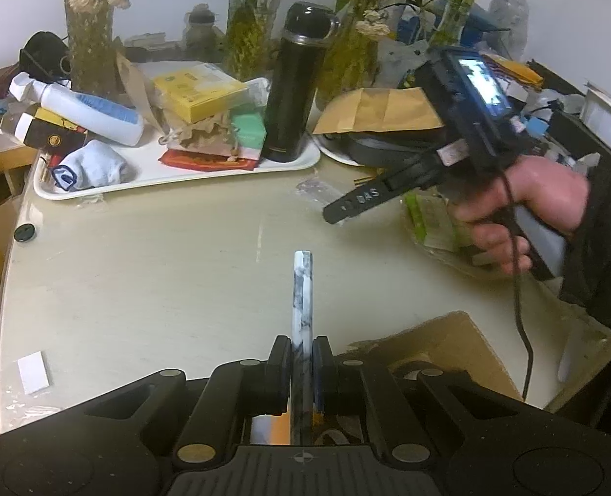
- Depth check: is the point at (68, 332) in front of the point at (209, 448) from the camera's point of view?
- no
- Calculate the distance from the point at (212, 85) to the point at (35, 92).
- 26.1cm
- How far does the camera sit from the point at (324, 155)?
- 58.4cm
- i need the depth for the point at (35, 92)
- 36.7cm
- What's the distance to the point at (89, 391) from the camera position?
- 25.6cm
